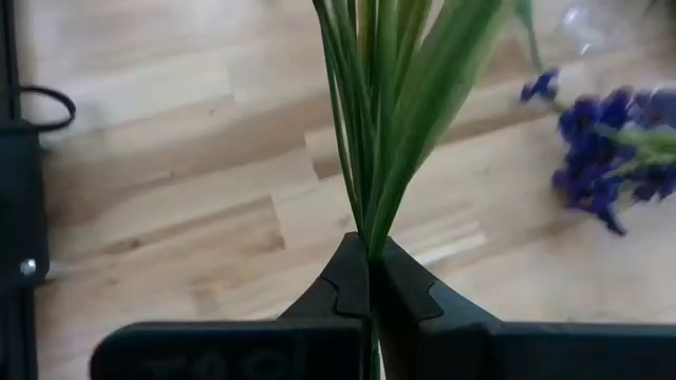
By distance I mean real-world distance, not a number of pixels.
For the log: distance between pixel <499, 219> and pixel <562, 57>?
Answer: 0.186 m
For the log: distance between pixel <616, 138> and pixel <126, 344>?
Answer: 0.307 m
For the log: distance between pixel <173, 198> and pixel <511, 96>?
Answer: 0.310 m
